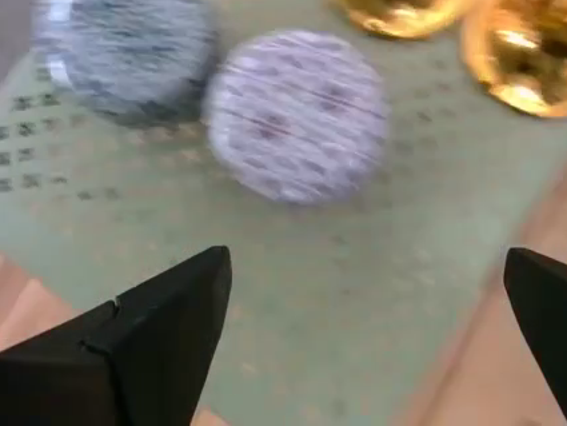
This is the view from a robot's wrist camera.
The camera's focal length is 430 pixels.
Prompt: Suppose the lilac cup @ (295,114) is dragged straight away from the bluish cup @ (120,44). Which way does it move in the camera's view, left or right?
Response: Right.

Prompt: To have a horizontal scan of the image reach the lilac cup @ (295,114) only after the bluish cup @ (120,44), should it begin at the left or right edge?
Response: Left.

